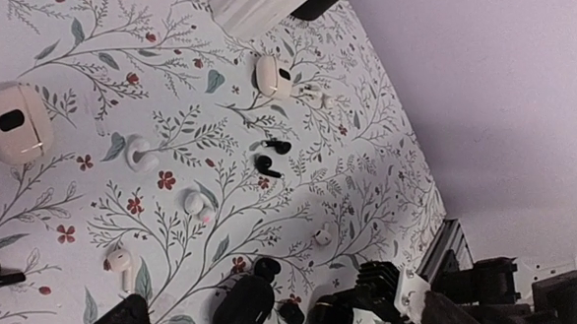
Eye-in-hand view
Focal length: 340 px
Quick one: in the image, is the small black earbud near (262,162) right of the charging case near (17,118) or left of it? Right
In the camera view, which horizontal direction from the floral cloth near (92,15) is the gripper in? Right
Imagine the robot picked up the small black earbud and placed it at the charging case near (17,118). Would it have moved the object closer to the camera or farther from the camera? Closer
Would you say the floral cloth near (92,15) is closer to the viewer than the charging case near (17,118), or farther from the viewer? Farther
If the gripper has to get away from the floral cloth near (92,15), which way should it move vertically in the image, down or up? Down
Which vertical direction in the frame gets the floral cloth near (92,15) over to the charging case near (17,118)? Down
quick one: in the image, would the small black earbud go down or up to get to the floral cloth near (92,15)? Up
